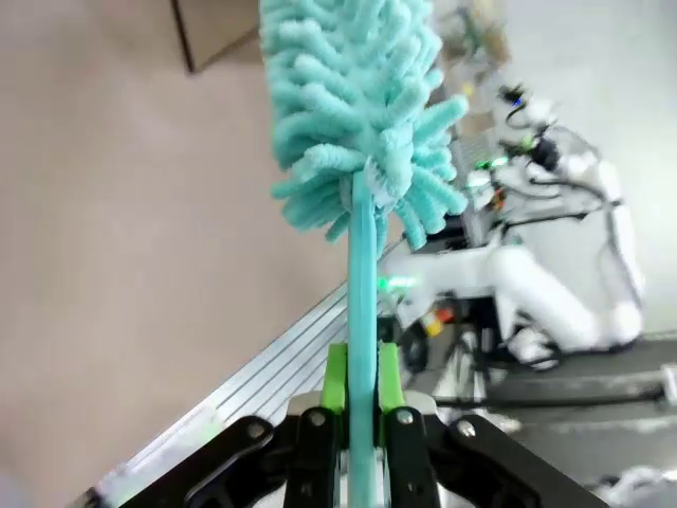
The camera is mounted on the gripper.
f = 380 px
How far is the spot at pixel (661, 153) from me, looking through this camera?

I'd say 243.0cm.

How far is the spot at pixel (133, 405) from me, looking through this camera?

I'd say 34.5cm.

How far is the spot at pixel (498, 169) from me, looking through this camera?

I'd say 203.6cm.

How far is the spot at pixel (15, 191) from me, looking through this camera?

I'd say 26.3cm.

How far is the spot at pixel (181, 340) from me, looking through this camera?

I'd say 40.7cm.

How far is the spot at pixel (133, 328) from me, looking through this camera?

I'd say 36.0cm.

